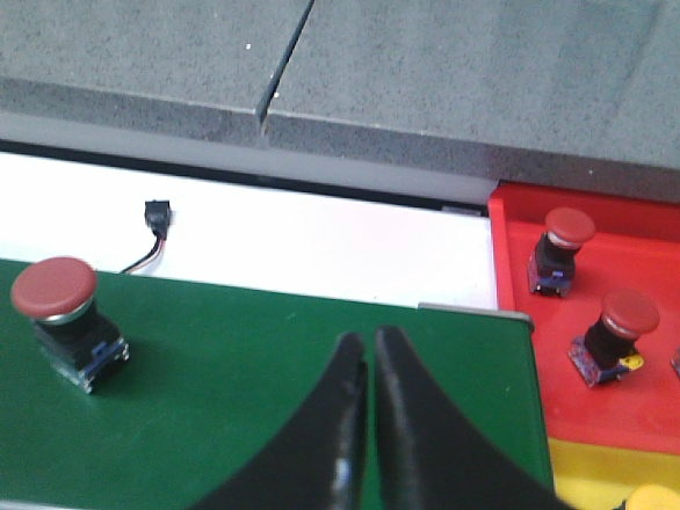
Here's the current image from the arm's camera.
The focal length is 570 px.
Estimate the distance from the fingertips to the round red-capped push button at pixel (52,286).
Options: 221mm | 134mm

221mm

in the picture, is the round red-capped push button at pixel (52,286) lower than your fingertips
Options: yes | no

no

